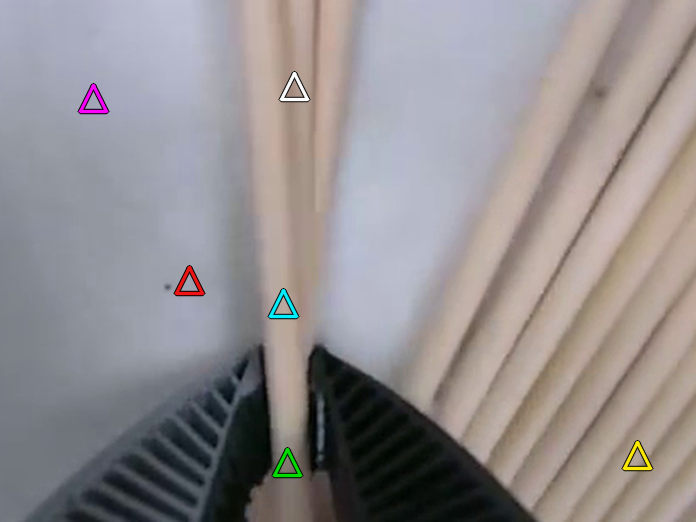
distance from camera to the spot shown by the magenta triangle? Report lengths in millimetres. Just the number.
100
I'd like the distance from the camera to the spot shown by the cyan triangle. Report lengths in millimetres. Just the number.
109
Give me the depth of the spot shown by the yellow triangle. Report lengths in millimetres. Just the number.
132
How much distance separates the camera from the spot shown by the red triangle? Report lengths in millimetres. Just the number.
114
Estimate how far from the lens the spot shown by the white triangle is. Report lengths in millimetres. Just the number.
99
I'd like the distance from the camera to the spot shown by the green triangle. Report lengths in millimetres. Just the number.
121
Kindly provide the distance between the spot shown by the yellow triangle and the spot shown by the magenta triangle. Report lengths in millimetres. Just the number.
103
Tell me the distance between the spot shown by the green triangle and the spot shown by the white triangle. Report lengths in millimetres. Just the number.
59
